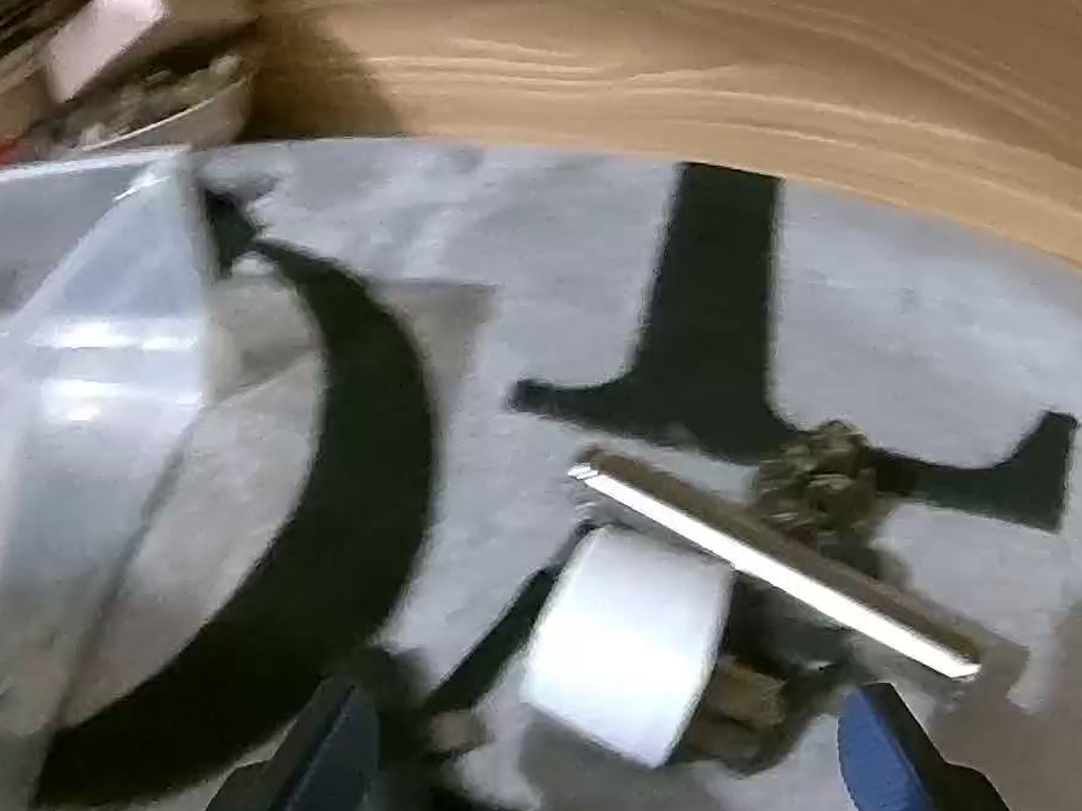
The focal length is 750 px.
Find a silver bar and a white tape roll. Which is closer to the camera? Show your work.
Silver bar: pixel (782, 566), depth ≈ 15.1 cm
White tape roll: pixel (631, 650), depth ≈ 12.8 cm
Depths: 12.8 < 15.1
Closer: white tape roll
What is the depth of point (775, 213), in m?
0.258
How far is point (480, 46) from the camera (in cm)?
28.3
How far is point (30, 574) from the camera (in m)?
0.153
